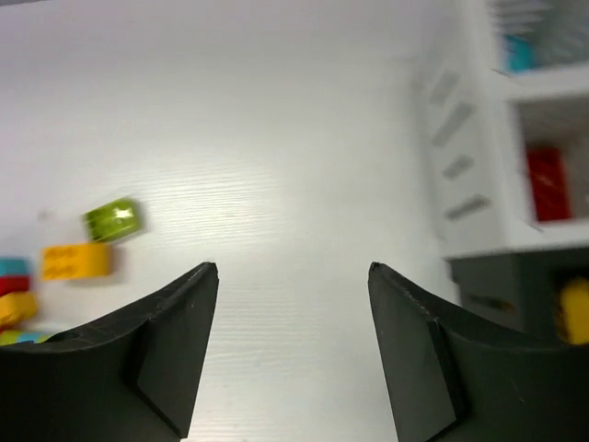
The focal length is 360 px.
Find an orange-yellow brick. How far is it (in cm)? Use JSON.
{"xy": [75, 261], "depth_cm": 32.6}
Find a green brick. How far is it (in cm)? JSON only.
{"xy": [115, 220], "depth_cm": 34.7}
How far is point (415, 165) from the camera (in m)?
0.337
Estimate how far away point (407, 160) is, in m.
0.338
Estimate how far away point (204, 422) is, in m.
0.327
